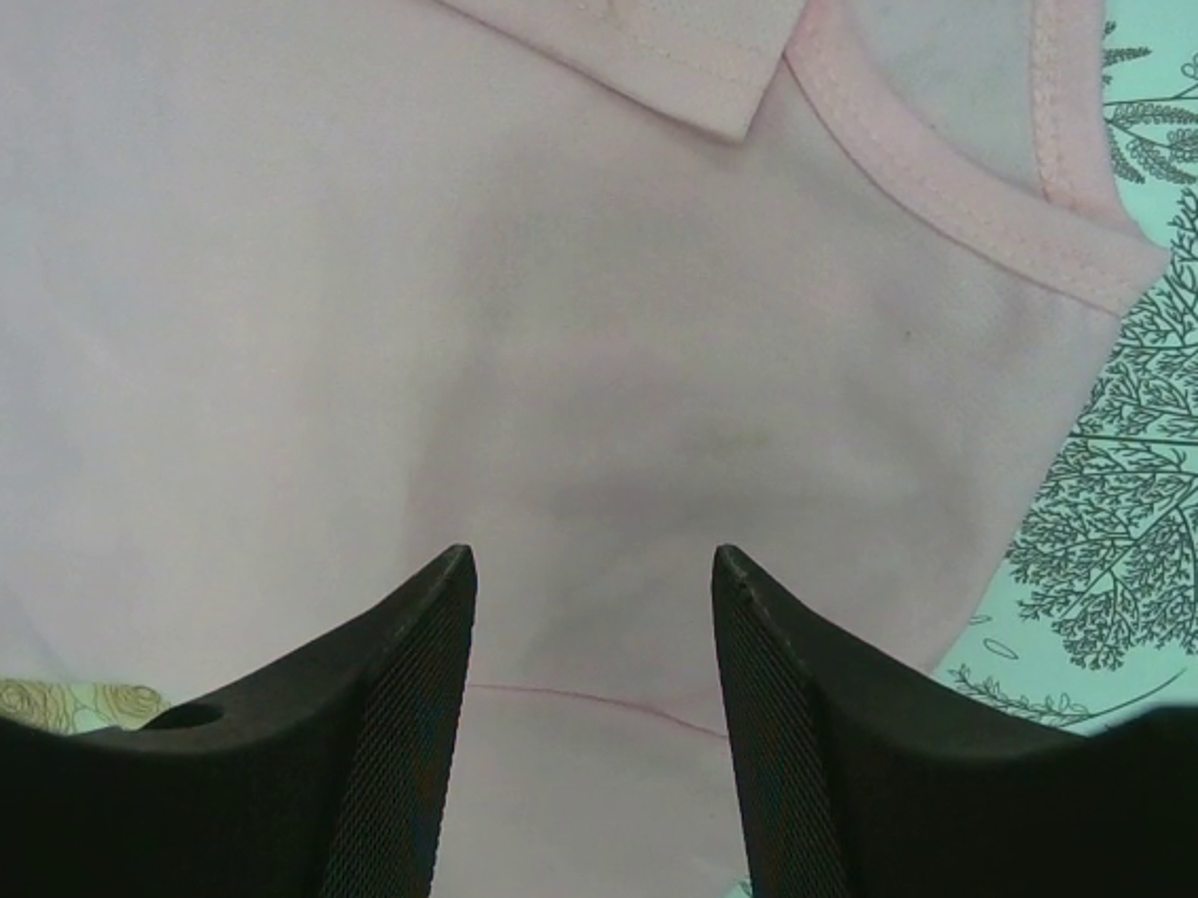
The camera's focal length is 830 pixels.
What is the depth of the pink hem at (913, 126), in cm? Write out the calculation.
True size ≈ 8.8 cm
Edges: (797, 28), (1127, 308)
Size in pixels = sqrt((1127 - 797)^2 + (308 - 28)^2) = 433 px
Distance = focal length * true size / size in pixels = 830 * 8.8 / 433 = 16.9 cm
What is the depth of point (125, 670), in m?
0.237
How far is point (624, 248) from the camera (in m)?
0.179
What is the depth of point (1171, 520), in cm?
18.1
